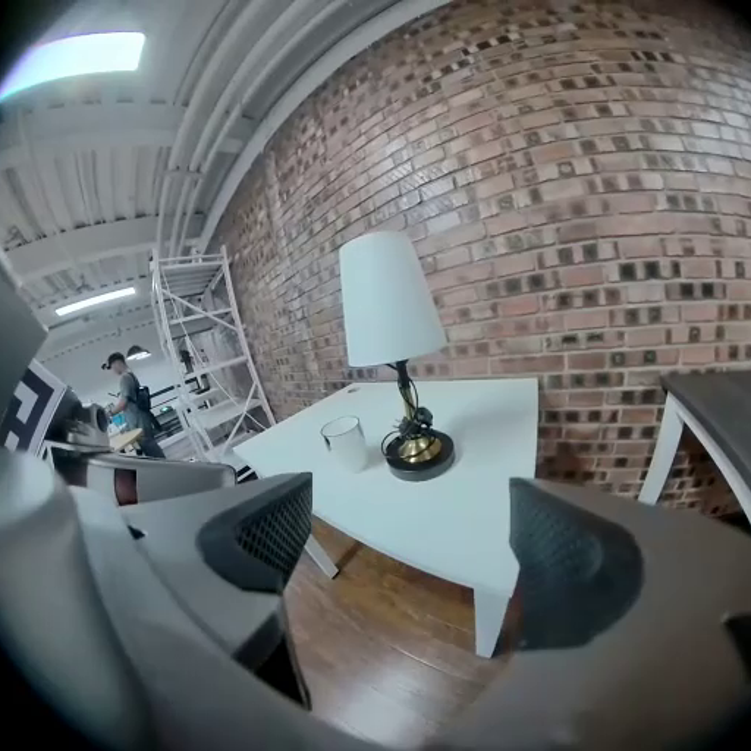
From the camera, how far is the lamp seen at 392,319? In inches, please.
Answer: The depth is 10.8 inches.
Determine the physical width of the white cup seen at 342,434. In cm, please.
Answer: About 6.4 centimeters.
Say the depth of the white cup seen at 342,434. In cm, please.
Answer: I'd estimate 37.2 centimeters.
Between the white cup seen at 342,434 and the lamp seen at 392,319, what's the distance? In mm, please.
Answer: approx 224 millimeters
